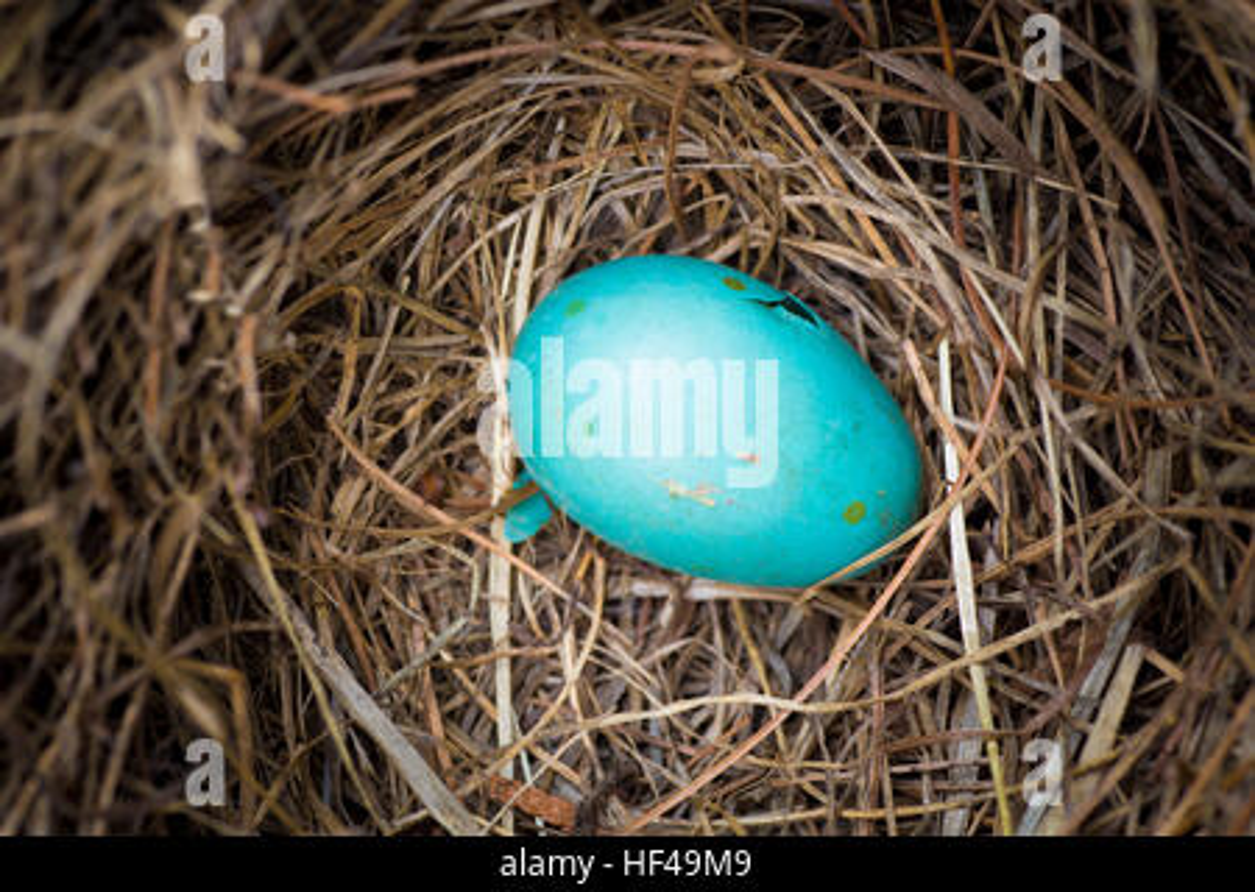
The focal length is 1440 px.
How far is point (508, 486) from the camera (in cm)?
10.2
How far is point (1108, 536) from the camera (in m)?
0.10
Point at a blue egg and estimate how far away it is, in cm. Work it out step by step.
Location: (709, 425)
Edge pixels: (520, 335), (916, 517)
Size in pixels = sqrt((916 - 520)^2 + (517 - 335)^2) = 436 px
Actual size ≈ 2.8 cm
Distance from the camera = focal length * actual size / size in pixels = 1440 * 2.8 / 436 = 9.2 cm
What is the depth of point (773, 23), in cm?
10.1
